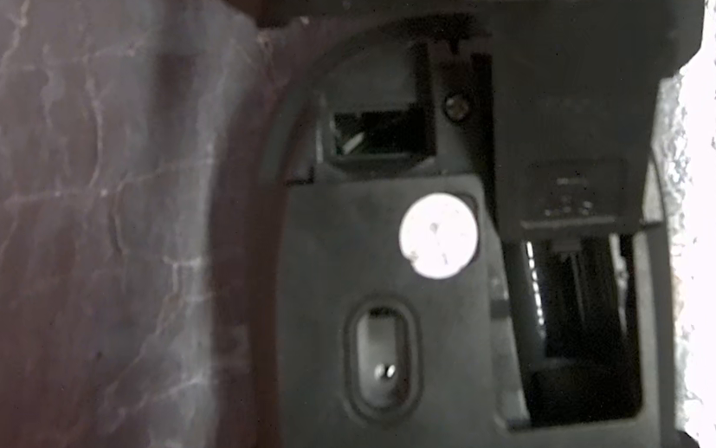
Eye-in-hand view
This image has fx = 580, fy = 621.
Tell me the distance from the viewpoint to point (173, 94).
~0.113 metres

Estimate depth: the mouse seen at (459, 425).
~0.078 metres

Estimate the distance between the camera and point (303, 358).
~0.079 metres

